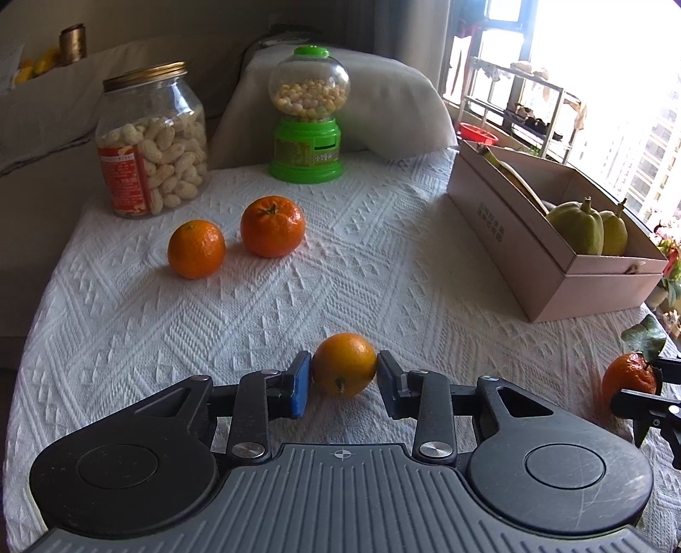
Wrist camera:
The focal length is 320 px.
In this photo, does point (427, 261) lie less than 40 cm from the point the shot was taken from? yes
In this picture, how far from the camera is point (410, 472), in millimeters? 54 mm, roughly.
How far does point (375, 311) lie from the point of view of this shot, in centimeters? It's about 21 cm away.
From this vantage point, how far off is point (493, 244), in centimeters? Close to 26 cm.
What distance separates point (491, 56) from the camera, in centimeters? Depth: 227 cm.
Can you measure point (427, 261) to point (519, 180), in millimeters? I'd say 150 mm.
